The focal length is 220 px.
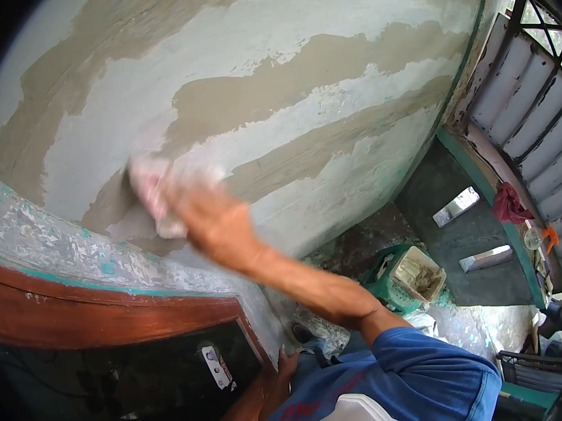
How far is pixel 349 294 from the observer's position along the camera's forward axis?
12.70 inches

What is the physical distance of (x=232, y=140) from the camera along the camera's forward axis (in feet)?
1.135

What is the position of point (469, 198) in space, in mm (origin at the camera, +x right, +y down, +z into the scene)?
(1231, -87, 1024)

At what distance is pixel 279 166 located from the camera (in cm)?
47.5

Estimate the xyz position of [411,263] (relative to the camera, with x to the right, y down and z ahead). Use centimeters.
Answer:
(64.4, 26.3, 90.8)

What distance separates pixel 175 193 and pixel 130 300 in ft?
0.960

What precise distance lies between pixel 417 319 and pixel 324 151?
1281 mm

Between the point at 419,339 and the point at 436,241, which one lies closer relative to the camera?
the point at 419,339

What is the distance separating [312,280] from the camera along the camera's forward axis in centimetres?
31.8

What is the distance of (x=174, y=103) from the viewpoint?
233 mm

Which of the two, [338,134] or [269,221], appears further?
[269,221]

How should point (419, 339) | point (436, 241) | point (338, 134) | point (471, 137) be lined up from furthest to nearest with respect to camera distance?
point (436, 241)
point (471, 137)
point (338, 134)
point (419, 339)

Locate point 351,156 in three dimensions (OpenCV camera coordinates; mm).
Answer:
(205, -160, 601)

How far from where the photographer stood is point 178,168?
0.311 m

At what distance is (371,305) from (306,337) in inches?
42.04

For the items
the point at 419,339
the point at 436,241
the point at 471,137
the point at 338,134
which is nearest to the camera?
the point at 419,339

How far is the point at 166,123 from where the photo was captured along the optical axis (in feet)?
0.816

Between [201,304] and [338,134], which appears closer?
[338,134]

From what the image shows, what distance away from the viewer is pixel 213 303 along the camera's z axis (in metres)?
0.704

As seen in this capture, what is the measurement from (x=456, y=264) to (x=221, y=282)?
1.388m

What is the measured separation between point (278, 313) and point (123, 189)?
135.6 centimetres

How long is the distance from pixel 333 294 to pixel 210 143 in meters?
0.311

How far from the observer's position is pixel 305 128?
40.9 centimetres
